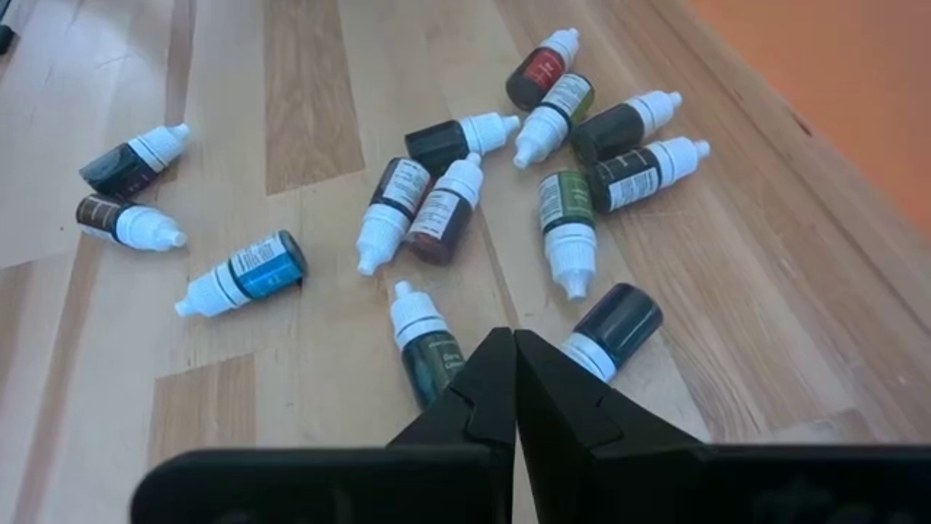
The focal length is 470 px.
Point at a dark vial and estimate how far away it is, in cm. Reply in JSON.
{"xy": [438, 227], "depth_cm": 17.0}
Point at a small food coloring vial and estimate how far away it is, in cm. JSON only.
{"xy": [118, 220], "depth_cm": 19.1}
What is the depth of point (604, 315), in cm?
14.5
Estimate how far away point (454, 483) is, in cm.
3.5
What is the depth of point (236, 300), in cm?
17.2
